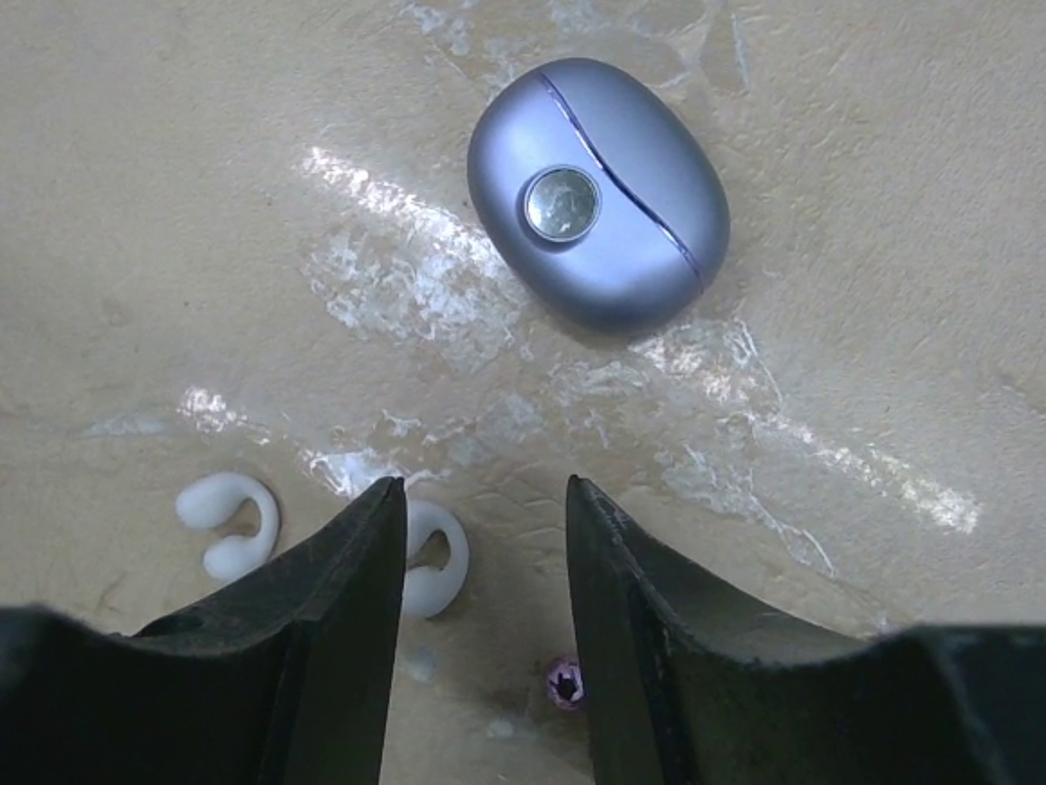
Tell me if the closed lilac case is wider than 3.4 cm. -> Yes.
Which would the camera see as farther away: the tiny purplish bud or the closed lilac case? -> The tiny purplish bud.
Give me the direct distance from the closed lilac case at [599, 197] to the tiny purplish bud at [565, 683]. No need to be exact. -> 11 cm.
